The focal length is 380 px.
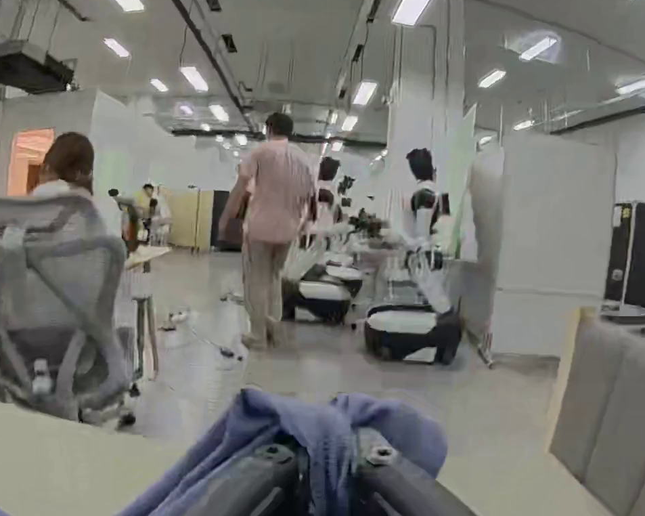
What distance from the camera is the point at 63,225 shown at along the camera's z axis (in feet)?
2.494

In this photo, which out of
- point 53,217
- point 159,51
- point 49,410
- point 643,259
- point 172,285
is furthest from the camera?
point 159,51

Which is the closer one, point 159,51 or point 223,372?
point 223,372

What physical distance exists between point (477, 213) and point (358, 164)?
427.9cm

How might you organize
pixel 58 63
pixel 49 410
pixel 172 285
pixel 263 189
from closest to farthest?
pixel 49 410 → pixel 263 189 → pixel 172 285 → pixel 58 63

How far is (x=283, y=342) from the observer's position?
9.526ft

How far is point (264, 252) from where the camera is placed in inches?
104.72

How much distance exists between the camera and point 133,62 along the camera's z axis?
6.305 metres

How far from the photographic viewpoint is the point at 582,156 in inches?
93.65

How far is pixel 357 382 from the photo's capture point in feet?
7.296

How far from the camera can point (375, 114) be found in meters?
7.173

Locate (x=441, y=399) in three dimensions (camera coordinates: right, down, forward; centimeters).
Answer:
(67.4, 80.5, 203.0)

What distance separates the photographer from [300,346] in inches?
111.07

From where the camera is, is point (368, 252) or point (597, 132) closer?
point (368, 252)

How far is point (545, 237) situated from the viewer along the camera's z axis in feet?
8.227

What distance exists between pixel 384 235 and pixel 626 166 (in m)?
6.085

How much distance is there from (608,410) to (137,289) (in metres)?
1.342

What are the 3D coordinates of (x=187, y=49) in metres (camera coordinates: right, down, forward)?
(-2.476, -3.777, 6.109)

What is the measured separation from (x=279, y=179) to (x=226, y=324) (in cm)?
137.1

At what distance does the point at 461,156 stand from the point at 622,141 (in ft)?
16.295

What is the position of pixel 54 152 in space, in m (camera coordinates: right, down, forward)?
(-0.959, -0.375, 1.134)

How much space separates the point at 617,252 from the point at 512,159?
216.0cm

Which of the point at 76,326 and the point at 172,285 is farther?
the point at 172,285
